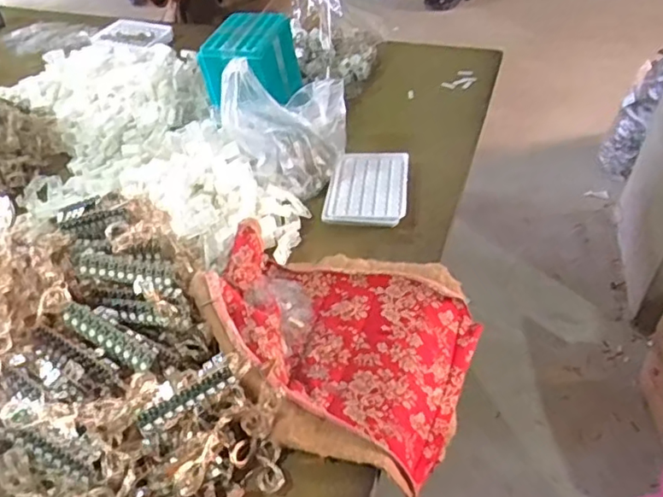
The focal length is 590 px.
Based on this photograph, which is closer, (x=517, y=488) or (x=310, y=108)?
(x=310, y=108)

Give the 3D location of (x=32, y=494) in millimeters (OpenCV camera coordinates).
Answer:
(-248, 204, 488)

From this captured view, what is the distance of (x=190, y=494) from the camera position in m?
0.466

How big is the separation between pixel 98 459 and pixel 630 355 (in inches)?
49.74

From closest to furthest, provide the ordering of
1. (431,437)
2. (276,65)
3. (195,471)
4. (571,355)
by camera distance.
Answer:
1. (195,471)
2. (431,437)
3. (276,65)
4. (571,355)

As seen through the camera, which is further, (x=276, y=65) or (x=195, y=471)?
(x=276, y=65)

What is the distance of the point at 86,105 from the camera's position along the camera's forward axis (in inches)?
36.34

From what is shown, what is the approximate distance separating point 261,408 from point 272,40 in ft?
1.736

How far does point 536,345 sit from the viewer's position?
4.648ft

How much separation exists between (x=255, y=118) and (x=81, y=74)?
461 mm

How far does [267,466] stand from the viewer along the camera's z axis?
0.504 metres

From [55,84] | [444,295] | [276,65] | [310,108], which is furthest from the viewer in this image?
[55,84]

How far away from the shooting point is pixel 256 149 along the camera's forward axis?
0.735m

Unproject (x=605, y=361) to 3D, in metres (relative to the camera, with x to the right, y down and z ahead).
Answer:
(0.637, 0.263, 1.369)

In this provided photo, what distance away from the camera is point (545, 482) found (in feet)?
3.883

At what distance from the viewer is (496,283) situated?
4.932ft

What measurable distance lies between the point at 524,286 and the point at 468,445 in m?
0.511

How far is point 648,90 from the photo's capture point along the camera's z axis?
1824mm

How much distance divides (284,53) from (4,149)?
1.348ft

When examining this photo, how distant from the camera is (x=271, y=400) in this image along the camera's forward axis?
0.518m

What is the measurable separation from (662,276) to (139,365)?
124.4 cm

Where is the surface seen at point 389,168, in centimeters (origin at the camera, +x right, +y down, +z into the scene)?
(7.7, -10.6, 78.1)
